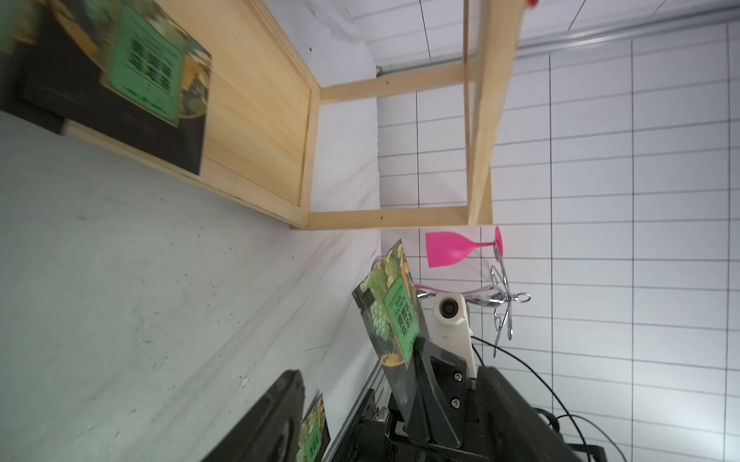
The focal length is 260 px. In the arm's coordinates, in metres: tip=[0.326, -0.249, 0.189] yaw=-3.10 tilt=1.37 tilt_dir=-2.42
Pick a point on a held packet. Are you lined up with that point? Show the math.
Held packet: at (394, 316)
Spot straight below the gripper: (76, 352)
Gap right in the picture: about 0.059 m
Gap up in the picture: about 0.016 m
Picture right, in the arm's axes = (cos(yaw), sin(yaw)) = (cos(-3.10), sin(-3.10)) = (-0.999, -0.042)
Picture up, in the arm's axes = (-sin(yaw), cos(yaw)) = (0.042, -0.999)
Move = gap right * picture right + gap up * picture up = 0.059 * (-0.999, -0.042) + 0.016 * (0.042, -0.999) = (-0.058, -0.018) m
New position = tip + move = (0.326, -0.249) + (-0.058, -0.018) = (0.268, -0.267) m
Distance to move = sqrt((-0.058)^2 + (-0.018)^2) = 0.061 m
Lined up (within 0.02 m)? 0.061 >= 0.02, so no
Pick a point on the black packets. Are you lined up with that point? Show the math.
Black packets: at (148, 76)
Spot straight below the gripper: (76, 352)
Gap right in the picture: about -0.009 m (measured in the arm's xy plane; from this camera angle, the point appears right of the landing spot)
Gap up in the picture: about 0.144 m
Picture right, in the arm's axes = (cos(yaw), sin(yaw)) = (cos(-3.10), sin(-3.10)) = (-0.999, -0.042)
Picture up, in the arm's axes = (-sin(yaw), cos(yaw)) = (0.042, -0.999)
Move = gap right * picture right + gap up * picture up = -0.009 * (-0.999, -0.042) + 0.144 * (0.042, -0.999) = (0.015, -0.143) m
New position = tip + move = (0.326, -0.249) + (0.015, -0.143) = (0.341, -0.392) m
Distance to move = sqrt(0.015^2 + (-0.143)^2) = 0.144 m
Lined up (within 0.02 m)? 0.144 >= 0.02, so no
